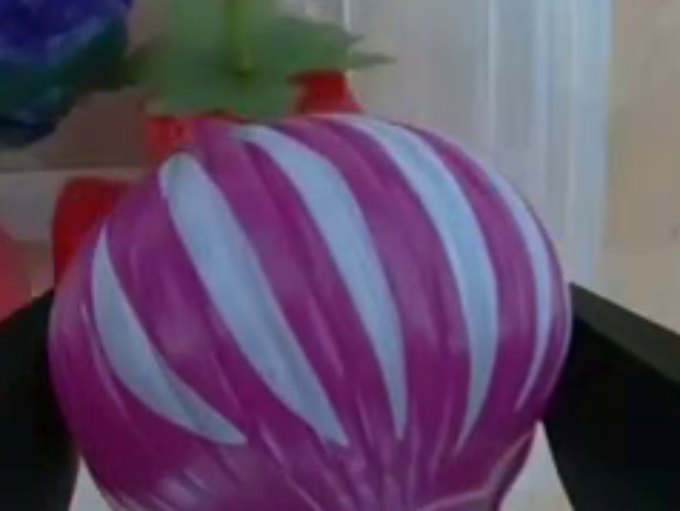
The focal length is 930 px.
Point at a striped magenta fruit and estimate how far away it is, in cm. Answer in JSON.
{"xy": [312, 318], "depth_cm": 7.4}
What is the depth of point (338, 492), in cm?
7.5
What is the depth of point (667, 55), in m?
0.161
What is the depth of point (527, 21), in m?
0.159
